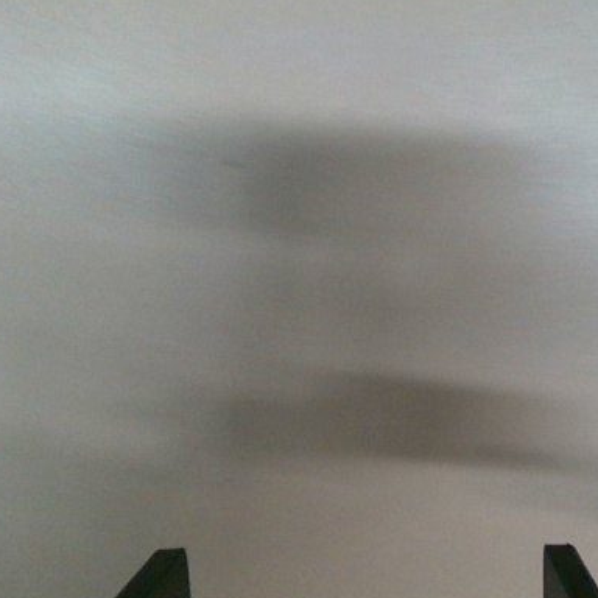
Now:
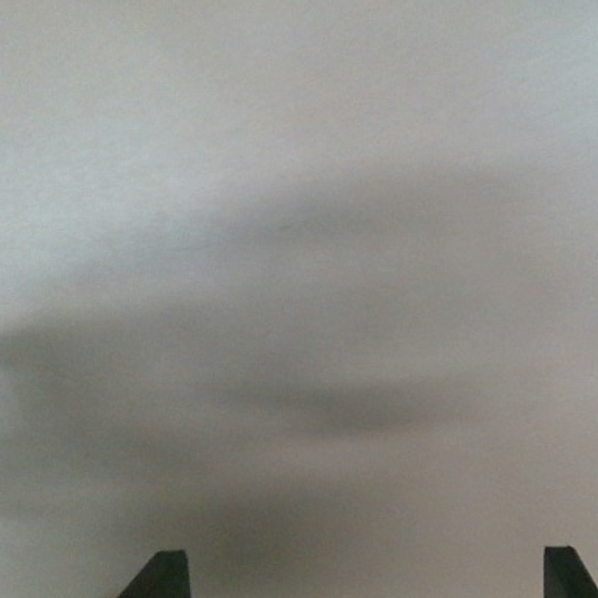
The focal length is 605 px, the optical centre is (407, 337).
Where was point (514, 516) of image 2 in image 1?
out of view
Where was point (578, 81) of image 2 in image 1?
[33, 140]
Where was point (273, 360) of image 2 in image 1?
out of view
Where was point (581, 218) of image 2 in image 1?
[30, 298]
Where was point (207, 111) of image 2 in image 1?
out of view
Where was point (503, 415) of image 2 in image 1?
out of view
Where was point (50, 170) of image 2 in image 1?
out of view
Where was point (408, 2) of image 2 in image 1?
out of view
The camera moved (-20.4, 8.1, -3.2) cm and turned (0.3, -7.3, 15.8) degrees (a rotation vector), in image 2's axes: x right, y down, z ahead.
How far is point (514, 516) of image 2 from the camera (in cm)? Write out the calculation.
Same point in image 1: out of view, so can't triangulate
Estimated depth ~ 34.4 cm
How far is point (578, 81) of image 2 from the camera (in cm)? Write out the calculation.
Same point in image 1: (33, 140)
Lens distortion: small
Without the rotation = (33, 140) rotated by (-0.3, 7.3, -15.8) degrees = (97, 248)
Disparity in x = 97 - 578 = -481 px
Pixels from centre = 97 - 407 = -310 px
Depth = (focal length * move right - pixels from centre * move ahead) / disparity = (605 * (-20.4) - (-310) * (-3.2)) / (-481) = (-12342 - 992) / (-481) = -13334 / (-481) = 27.7 cm
